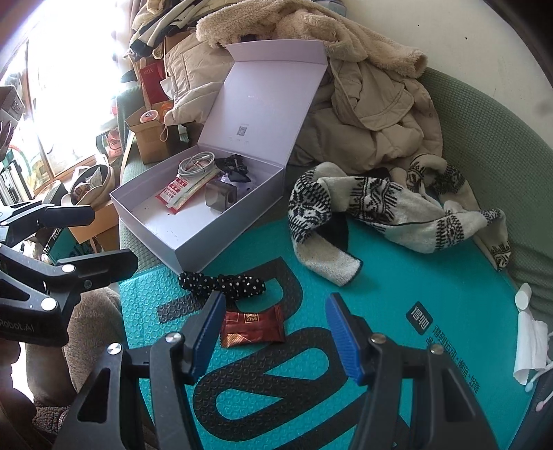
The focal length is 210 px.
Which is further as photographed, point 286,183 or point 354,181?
point 286,183

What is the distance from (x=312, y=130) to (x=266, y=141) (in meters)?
0.141

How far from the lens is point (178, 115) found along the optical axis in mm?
381

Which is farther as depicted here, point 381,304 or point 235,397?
point 381,304

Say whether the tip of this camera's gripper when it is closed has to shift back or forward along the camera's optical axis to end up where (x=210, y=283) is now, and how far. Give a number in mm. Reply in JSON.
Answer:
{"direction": "forward", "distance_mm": 98}

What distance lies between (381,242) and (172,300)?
313 mm

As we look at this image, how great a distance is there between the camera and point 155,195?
0.375 m

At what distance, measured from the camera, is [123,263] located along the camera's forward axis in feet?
0.332

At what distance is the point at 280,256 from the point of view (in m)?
0.288

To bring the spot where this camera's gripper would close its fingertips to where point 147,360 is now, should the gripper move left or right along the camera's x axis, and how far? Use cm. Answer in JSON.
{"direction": "left", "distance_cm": 5.0}

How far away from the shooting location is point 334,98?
1.283 ft

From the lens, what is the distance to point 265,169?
0.362 meters

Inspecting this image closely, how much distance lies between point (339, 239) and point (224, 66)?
0.485 meters

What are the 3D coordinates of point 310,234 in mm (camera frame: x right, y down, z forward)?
(49, -6, 292)

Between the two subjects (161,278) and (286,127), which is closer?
(161,278)

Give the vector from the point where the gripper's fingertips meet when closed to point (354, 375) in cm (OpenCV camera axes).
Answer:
(2.8, 1.4, -6.6)

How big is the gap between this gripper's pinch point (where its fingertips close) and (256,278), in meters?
0.110

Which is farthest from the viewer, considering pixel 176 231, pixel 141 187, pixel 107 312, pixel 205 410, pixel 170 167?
pixel 170 167

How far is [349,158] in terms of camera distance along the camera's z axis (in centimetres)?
42.3

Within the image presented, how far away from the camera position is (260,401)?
165 millimetres

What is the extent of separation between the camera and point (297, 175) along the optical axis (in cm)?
43.4

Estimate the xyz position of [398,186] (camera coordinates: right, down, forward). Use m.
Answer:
(0.194, -0.083, 0.287)

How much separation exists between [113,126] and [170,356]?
152.6 cm

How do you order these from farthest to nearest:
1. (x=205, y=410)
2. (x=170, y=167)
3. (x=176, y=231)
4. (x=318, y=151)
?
(x=318, y=151)
(x=170, y=167)
(x=176, y=231)
(x=205, y=410)

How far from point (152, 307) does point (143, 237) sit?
0.353 feet

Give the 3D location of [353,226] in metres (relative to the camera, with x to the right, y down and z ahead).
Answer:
(0.127, -0.022, 0.329)

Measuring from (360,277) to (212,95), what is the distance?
1.538 ft
